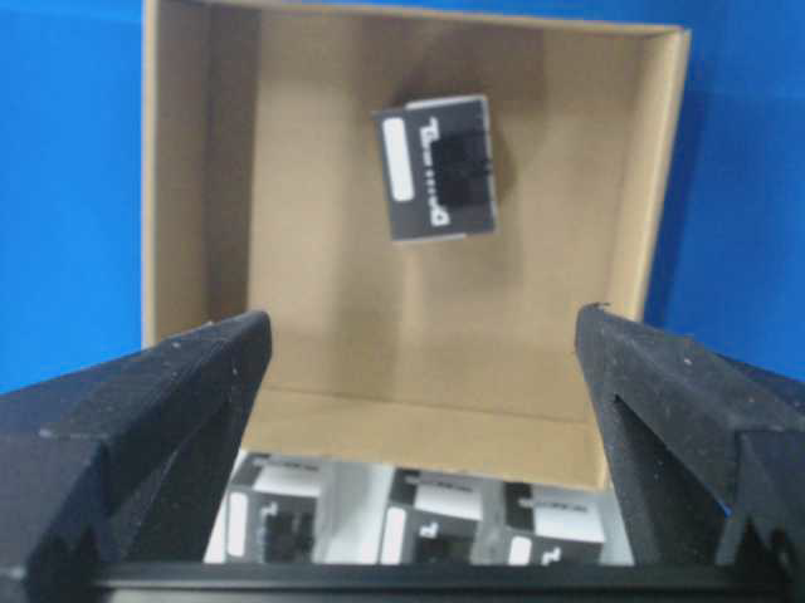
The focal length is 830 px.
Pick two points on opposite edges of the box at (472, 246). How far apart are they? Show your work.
Real size ≈ 21.5 cm
Edges: (144, 225), (651, 258)
Apparent size = √((651 − 144)² + (258 − 225)²) = 508 px
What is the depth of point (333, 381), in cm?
44.6
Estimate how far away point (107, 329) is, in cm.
45.9
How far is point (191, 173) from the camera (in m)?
0.40
